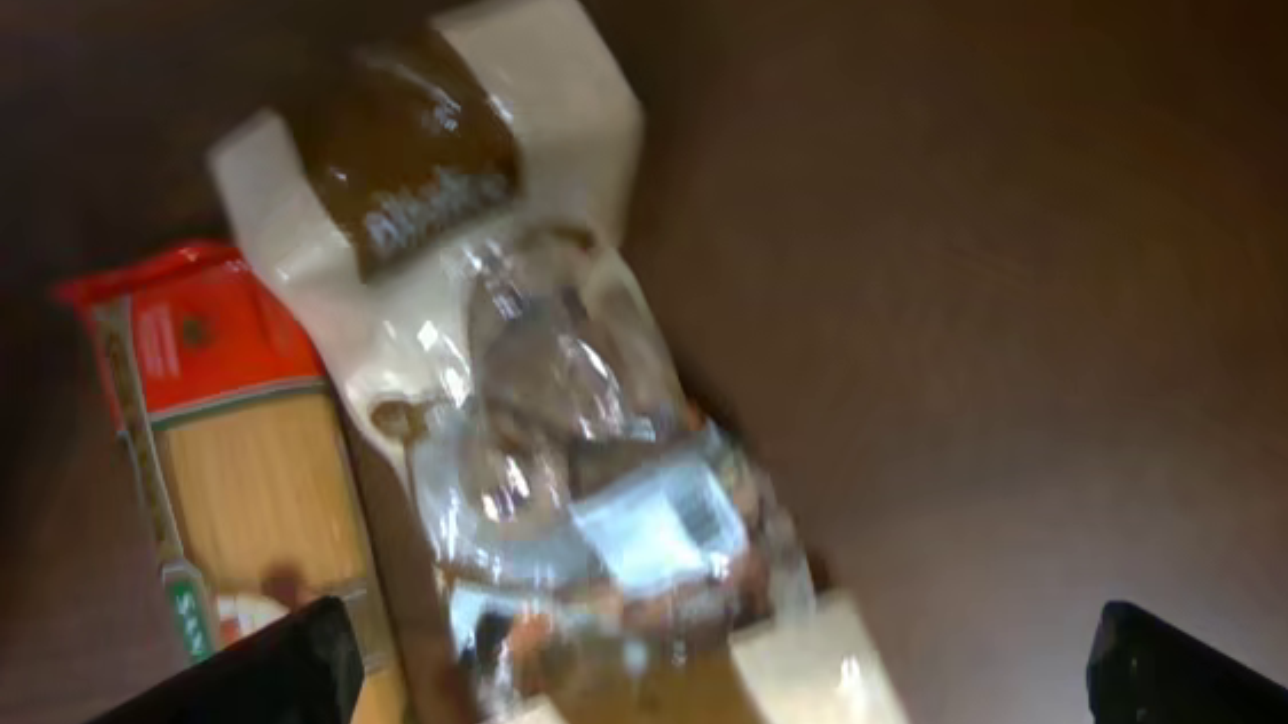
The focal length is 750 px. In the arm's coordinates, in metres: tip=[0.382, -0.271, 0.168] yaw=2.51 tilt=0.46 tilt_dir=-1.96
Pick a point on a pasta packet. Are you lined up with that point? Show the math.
Pasta packet: at (230, 482)
Going straight down, the gripper lands at: (786, 470)
Offset right in the image ≈ -0.197 m
Offset up in the image ≈ -0.004 m
Image right, in the arm's axes = (cos(yaw), sin(yaw)) = (cos(2.51), sin(2.51)) = (-0.807, 0.590)
Image up, in the arm's axes = (-sin(yaw), cos(yaw)) = (-0.590, -0.807)
Move = offset right · image right + offset up · image up = -0.197 · (-0.807, 0.590) + (-0.004) · (-0.590, -0.807) = (0.161, -0.113) m
Target = tip + move = (0.382, -0.271) + (0.161, -0.113) = (0.543, -0.384) m
Distance to move = √(0.161² + (-0.113)²) = 0.197 m
Lined up (within 0.02 m)? 0.197 ≥ 0.02, so no
